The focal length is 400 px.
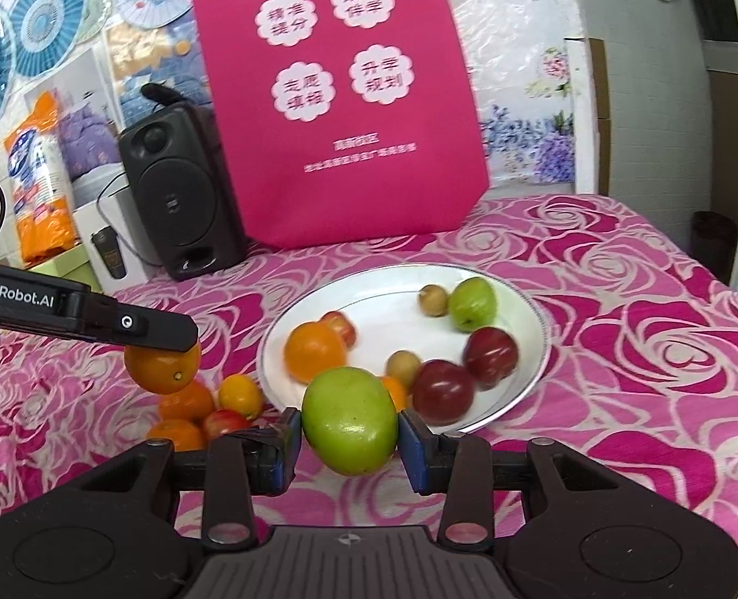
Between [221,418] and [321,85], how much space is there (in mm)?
362

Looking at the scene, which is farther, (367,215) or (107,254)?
(107,254)

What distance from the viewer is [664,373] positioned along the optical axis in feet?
0.70

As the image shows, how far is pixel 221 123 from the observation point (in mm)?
419

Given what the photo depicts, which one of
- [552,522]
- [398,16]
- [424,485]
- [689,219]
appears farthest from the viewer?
[689,219]

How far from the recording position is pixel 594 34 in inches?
45.11

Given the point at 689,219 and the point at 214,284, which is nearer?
the point at 214,284

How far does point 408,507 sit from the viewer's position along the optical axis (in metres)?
0.18

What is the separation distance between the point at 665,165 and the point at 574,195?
1.45 metres

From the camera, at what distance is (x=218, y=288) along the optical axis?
452 millimetres

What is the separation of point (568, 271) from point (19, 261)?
37.22 inches

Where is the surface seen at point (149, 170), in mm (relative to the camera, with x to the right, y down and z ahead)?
(-270, -164, 433)

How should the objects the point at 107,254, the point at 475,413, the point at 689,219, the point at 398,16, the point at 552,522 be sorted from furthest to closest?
the point at 689,219 > the point at 107,254 > the point at 398,16 > the point at 475,413 > the point at 552,522

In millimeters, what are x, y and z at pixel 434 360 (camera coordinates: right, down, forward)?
(39, 35, 233)

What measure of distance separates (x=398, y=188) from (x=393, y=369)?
0.26 m

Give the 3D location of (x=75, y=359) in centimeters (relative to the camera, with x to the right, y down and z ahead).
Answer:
(-33.0, 6.5, 36.6)

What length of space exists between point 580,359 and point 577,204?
12.50 inches

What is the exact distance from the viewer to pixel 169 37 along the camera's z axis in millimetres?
454

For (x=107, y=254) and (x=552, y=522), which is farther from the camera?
(x=107, y=254)

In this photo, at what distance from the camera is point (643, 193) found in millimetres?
1468

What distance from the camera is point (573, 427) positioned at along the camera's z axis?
20.1 centimetres

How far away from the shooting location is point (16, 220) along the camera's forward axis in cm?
47.8

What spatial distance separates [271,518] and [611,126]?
1.76 metres
